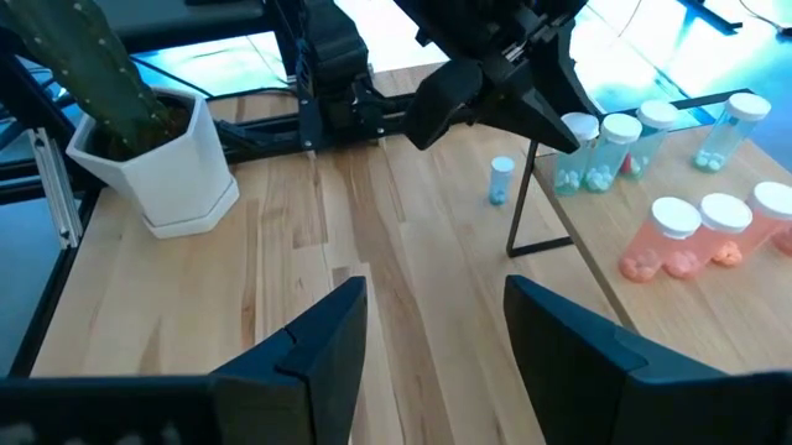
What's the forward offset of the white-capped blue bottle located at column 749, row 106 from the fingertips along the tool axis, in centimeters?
Roughly 21.0 centimeters.
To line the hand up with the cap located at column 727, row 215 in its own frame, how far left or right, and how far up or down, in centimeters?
To center the cap located at column 727, row 215 on the tool axis, the gripper moves 17.8 centimeters to the right and 2.2 centimeters down.
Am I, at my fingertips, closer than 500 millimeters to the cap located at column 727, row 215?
Yes
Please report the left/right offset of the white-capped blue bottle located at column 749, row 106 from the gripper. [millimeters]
Roughly 245 millimeters to the right for the white-capped blue bottle located at column 749, row 106.
